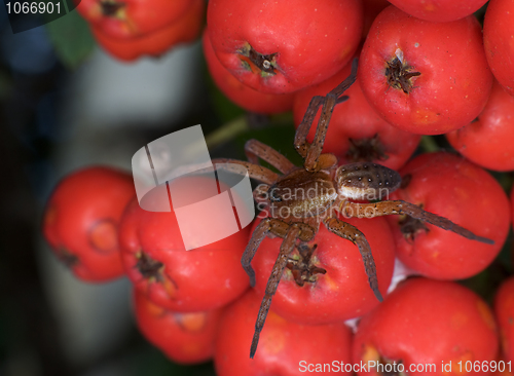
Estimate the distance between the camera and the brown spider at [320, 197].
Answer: Roughly 4.7 cm.
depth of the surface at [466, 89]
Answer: Depth: 3.9 cm.
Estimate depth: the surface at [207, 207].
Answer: It's 4.5 cm away.
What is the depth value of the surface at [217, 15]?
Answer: The camera is 4.2 cm from the surface at [217, 15].
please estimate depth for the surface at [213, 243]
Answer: Around 4.5 cm.
